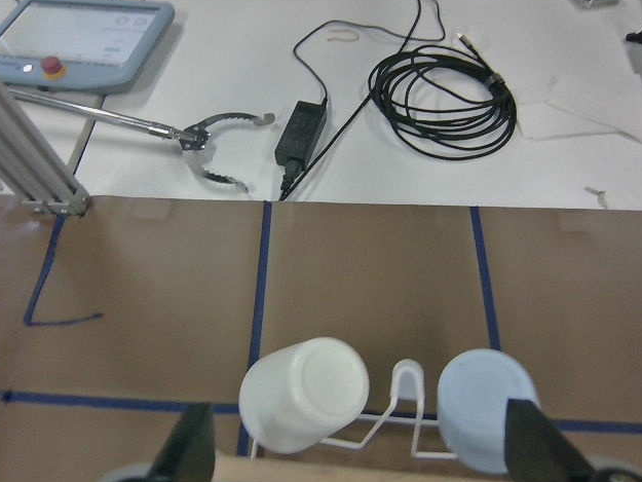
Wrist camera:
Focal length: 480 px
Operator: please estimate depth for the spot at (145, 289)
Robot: about 51.0 cm
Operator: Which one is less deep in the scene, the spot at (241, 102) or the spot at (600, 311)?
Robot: the spot at (600, 311)
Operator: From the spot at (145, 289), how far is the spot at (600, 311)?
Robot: about 47.0 cm
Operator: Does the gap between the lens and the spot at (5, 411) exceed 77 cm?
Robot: no
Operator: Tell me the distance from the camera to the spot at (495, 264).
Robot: about 50.9 cm
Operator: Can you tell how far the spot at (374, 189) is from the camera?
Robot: about 65.7 cm
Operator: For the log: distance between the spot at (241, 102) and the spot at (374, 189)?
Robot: about 26.2 cm
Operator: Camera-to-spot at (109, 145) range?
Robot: about 71.2 cm
